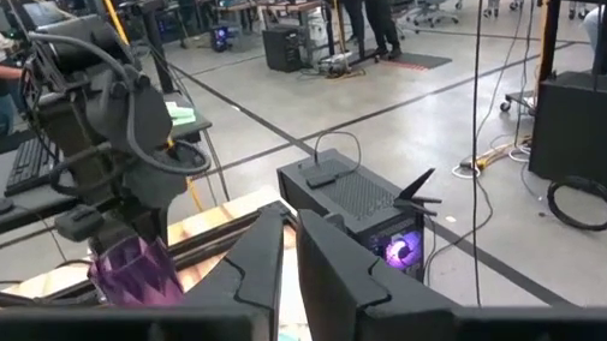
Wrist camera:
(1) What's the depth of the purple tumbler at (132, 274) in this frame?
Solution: 437 mm
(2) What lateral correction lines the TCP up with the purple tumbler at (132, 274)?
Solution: left: 150 mm
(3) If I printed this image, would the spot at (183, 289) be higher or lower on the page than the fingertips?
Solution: lower
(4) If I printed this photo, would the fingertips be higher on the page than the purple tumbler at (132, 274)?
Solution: yes
